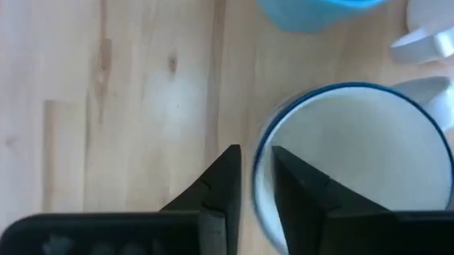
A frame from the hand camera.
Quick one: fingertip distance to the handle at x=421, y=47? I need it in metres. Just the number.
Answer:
0.111
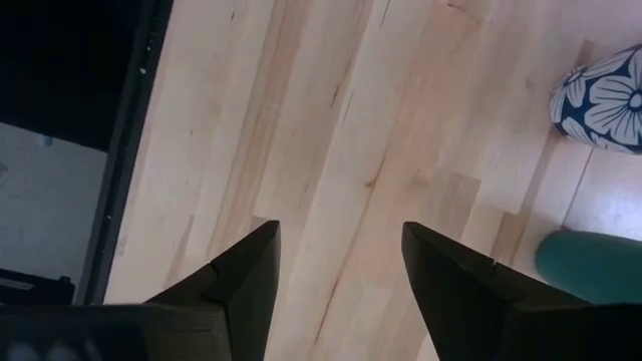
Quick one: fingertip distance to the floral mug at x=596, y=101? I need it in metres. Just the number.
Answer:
0.225
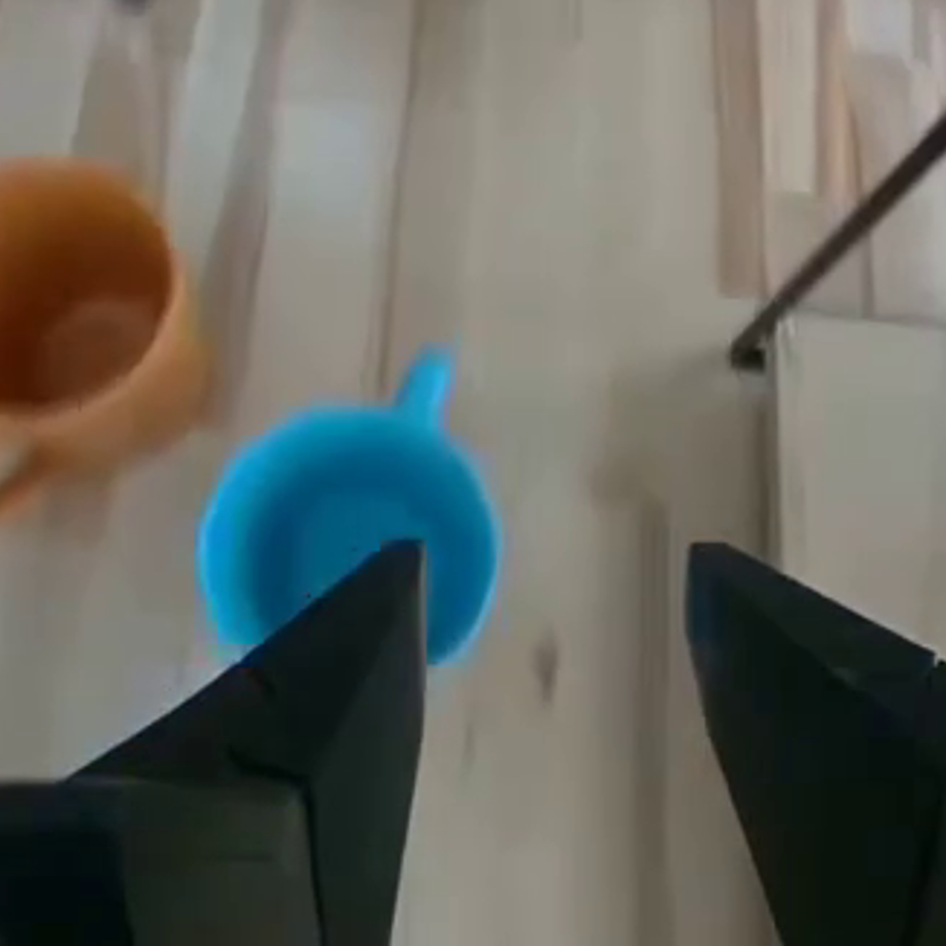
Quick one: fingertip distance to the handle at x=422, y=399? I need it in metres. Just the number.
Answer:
0.196
